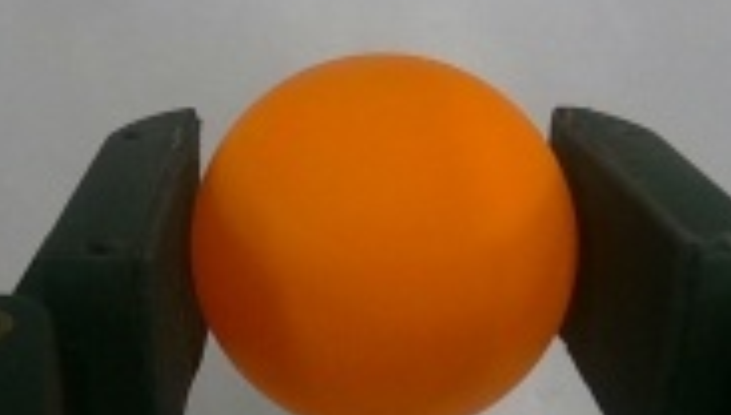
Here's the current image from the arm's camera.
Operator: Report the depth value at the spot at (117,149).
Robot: The depth is 3.9 in.
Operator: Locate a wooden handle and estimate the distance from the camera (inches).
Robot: No wooden handle in view, so I can't say.
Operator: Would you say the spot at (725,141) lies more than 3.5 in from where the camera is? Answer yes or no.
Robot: yes
